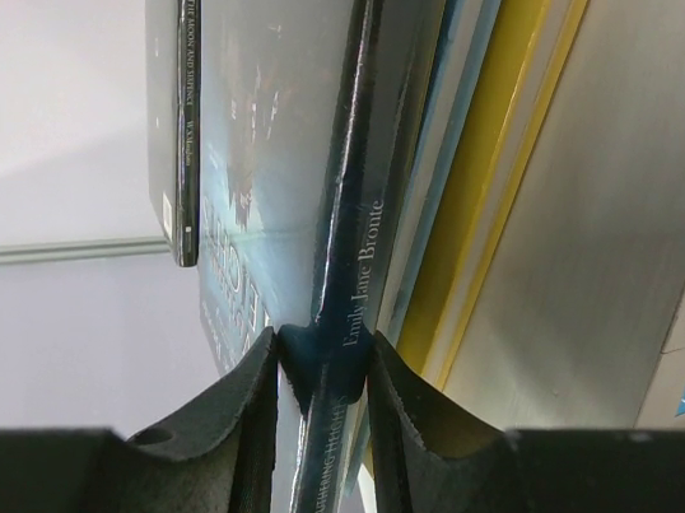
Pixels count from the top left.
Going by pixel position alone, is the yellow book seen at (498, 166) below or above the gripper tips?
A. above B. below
A
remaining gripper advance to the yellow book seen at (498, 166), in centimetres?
1.3 cm
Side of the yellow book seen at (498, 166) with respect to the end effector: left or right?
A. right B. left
A
